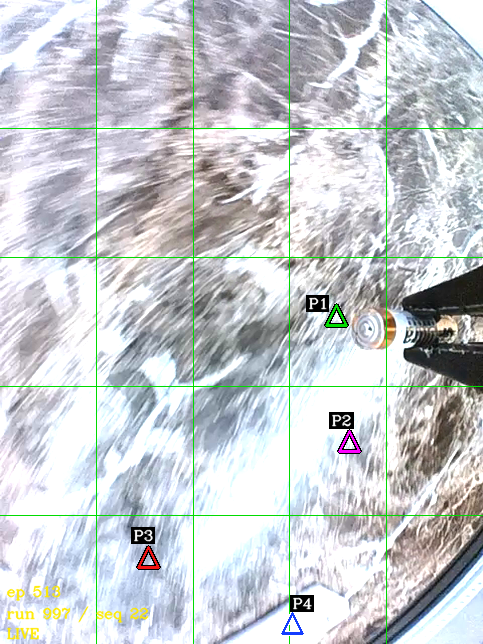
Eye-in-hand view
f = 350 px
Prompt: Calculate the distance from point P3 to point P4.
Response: 13.6 cm.

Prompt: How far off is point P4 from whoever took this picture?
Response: 21.3 cm.

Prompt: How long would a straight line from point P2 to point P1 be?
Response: 8.5 cm.

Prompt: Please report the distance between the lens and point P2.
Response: 21.5 cm.

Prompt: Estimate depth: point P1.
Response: 20.2 cm.

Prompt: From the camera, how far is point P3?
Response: 20.4 cm.

